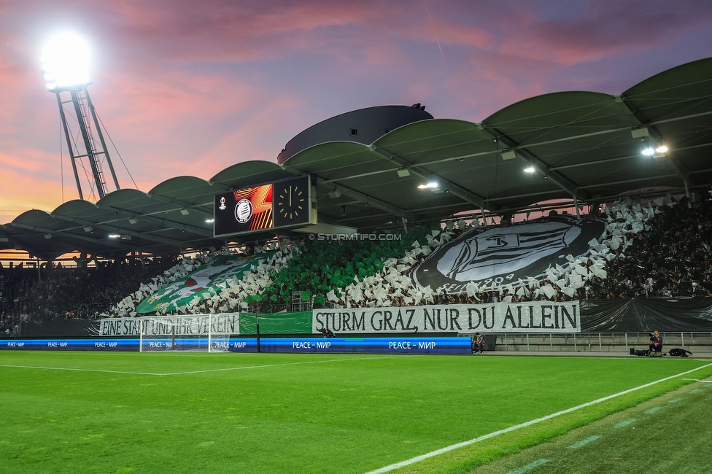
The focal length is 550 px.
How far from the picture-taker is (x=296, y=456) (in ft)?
16.5

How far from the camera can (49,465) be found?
15.8 ft

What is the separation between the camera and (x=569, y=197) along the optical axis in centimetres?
3412

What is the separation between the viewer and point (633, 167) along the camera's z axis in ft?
93.5

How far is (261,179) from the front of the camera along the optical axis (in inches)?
1223

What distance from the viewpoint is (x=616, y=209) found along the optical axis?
30656 mm

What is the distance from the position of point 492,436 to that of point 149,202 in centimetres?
3432

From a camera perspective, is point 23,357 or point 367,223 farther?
point 367,223

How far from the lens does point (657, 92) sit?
19797 millimetres

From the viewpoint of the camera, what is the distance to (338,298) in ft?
112

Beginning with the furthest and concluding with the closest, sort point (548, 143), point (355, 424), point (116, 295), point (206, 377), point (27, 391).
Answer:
point (116, 295) > point (548, 143) > point (206, 377) > point (27, 391) > point (355, 424)

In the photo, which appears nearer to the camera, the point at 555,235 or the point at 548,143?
the point at 548,143

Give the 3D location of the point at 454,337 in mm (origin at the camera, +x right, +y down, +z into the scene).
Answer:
(4512, 4646, 25312)

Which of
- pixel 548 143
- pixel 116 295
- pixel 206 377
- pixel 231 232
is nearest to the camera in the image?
pixel 206 377

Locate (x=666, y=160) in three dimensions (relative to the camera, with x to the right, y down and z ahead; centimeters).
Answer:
(1519, -377, 2694)

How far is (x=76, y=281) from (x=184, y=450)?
5267 centimetres

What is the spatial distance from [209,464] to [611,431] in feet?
13.9

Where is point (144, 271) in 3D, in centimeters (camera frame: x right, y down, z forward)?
(-1984, 324, 5153)

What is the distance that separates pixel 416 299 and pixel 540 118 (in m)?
12.6

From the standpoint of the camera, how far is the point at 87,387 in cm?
1140

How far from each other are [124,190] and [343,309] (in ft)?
51.4

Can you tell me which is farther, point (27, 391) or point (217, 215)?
point (217, 215)

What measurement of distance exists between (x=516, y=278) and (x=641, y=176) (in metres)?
9.08
